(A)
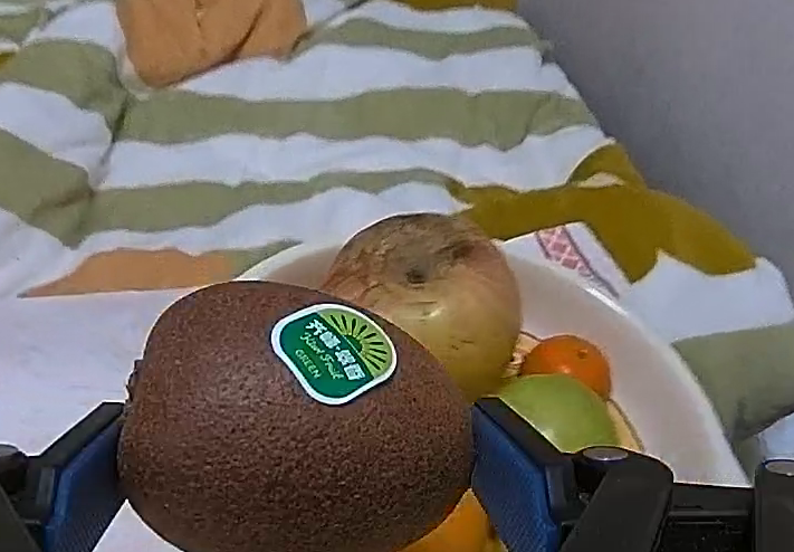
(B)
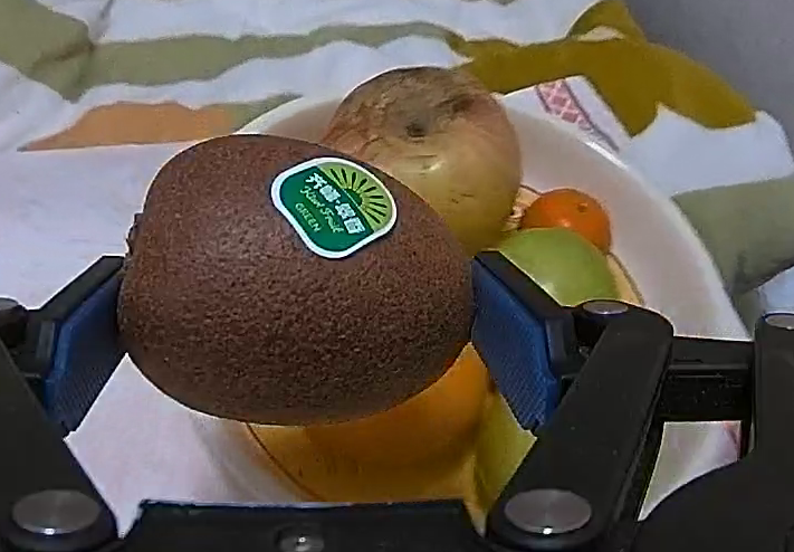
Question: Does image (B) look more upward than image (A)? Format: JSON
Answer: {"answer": "no"}

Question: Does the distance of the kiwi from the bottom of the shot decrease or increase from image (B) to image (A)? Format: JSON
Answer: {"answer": "decrease"}

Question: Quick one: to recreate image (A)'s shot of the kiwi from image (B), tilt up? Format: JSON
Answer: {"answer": "yes"}

